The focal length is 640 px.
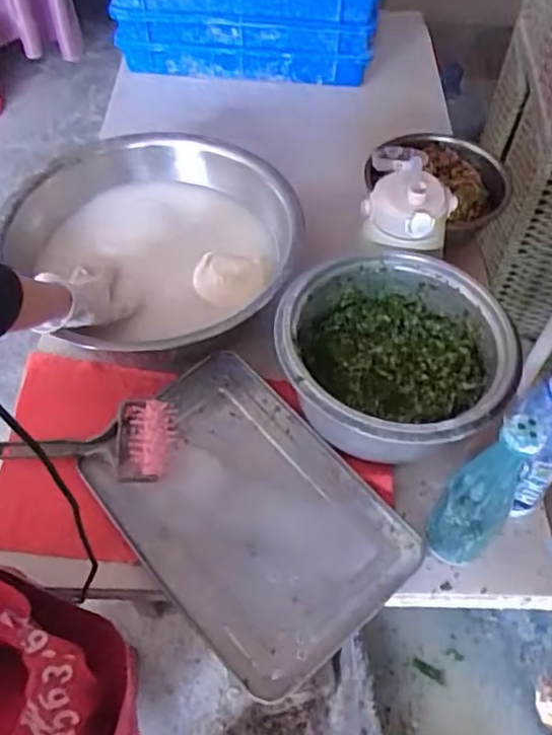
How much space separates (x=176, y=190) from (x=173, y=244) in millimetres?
108

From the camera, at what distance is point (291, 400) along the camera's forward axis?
0.78 m

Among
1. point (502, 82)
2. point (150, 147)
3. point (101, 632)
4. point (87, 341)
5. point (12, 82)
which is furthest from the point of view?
point (12, 82)

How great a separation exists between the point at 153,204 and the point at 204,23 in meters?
0.44

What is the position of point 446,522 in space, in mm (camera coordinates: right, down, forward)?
(163, 148, 615)

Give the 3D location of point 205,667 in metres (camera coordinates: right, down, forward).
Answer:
(-0.144, 0.611, 1.309)

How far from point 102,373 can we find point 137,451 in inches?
5.96

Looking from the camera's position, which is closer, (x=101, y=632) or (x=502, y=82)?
(x=101, y=632)

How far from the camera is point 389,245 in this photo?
781mm

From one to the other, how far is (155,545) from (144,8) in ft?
3.07

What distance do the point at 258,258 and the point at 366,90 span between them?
1.725ft

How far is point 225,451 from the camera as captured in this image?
738 millimetres

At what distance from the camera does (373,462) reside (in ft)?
2.38

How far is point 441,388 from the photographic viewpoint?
72.1cm

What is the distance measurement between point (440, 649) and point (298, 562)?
0.34 m

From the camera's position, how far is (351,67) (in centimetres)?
115.8

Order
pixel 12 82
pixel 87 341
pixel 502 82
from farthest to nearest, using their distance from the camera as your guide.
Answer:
1. pixel 12 82
2. pixel 502 82
3. pixel 87 341

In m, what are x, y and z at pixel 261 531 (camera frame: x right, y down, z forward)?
(-0.016, 0.175, 0.685)

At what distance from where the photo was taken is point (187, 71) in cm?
120.7

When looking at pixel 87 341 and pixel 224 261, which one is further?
pixel 224 261

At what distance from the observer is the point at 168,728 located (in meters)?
1.26

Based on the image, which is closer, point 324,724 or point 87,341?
point 87,341

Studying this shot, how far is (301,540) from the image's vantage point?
678mm
